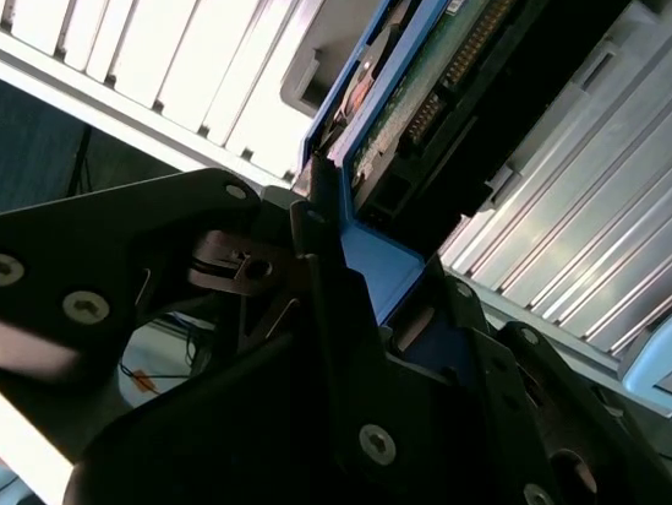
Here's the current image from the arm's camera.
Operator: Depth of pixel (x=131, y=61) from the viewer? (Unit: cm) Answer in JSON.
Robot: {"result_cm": 36.8}
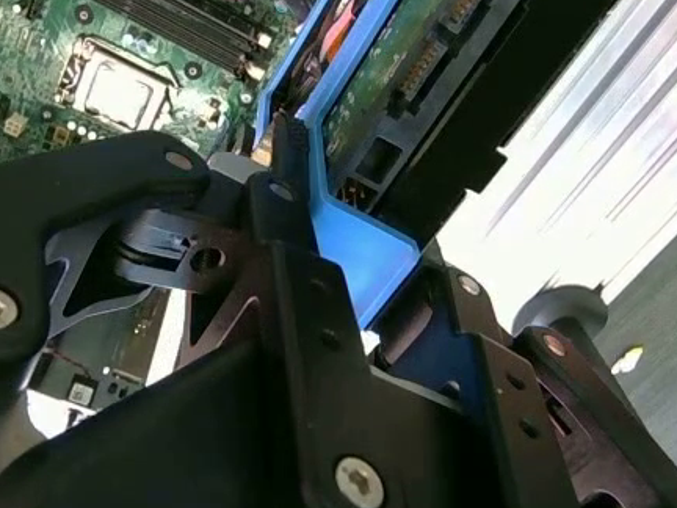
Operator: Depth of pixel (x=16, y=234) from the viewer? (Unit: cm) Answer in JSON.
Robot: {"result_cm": 7.5}
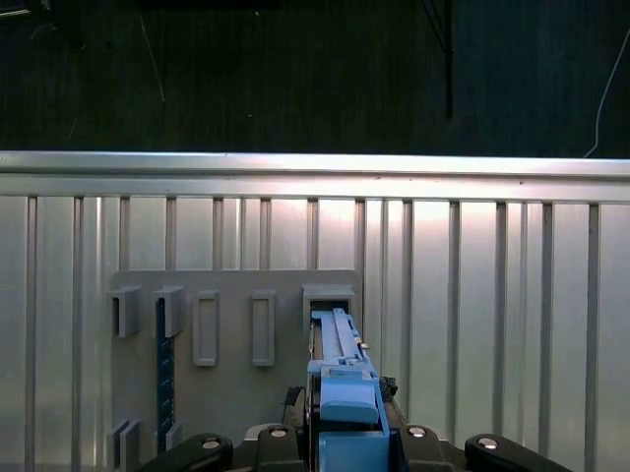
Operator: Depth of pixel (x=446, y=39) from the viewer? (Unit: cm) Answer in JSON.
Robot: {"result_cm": 103.3}
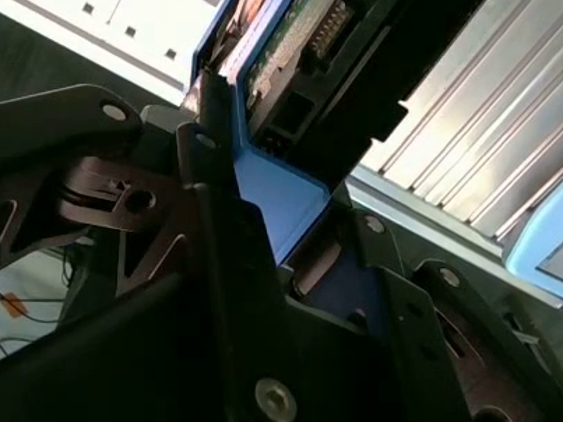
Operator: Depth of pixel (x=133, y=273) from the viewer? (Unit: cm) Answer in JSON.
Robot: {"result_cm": 10.4}
